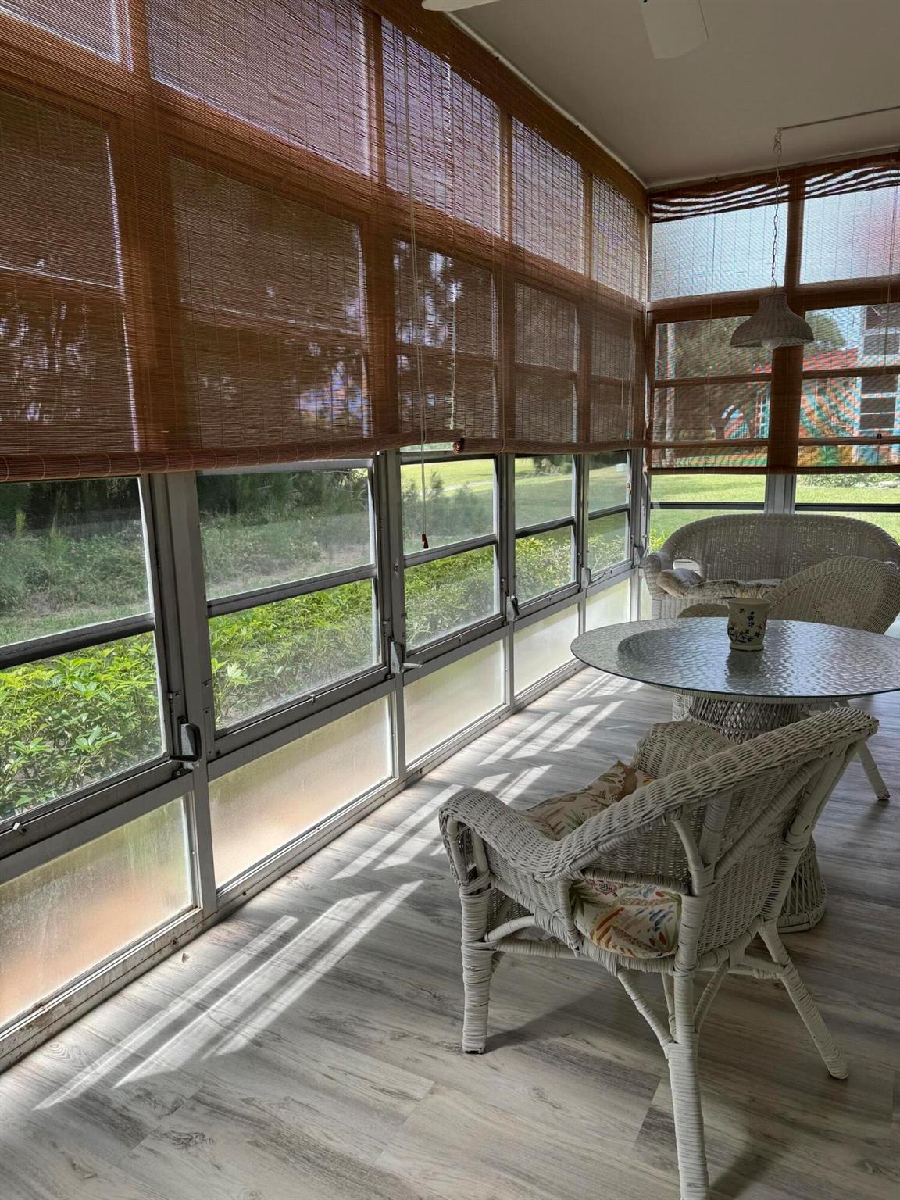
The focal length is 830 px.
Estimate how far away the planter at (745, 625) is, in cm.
228.2
